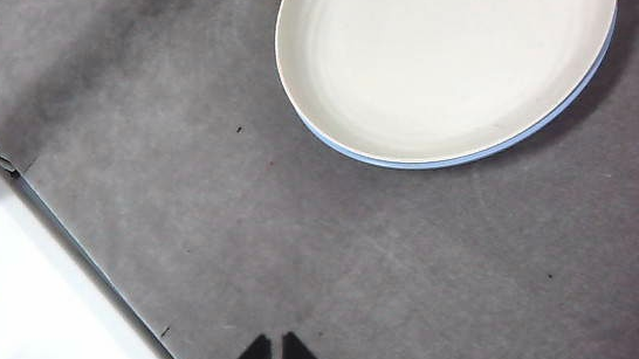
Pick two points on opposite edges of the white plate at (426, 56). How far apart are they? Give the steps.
Real size ≈ 19.3 cm
Opposite edges: (276, 57), (602, 57)
Apparent size = 602 - 276 = 326 px
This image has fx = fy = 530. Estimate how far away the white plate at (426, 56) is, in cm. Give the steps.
Depth = focal length · real size / apparent size = 530 · 19.3 / 326 = 31.4 cm
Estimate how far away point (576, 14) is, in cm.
30.5
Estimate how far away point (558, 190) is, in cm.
29.3
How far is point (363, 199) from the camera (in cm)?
34.0
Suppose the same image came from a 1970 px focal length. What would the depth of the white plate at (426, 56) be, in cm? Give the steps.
Depth = focal length · real size / apparent size = 1970 · 19.3 / 326 = 116.6 cm
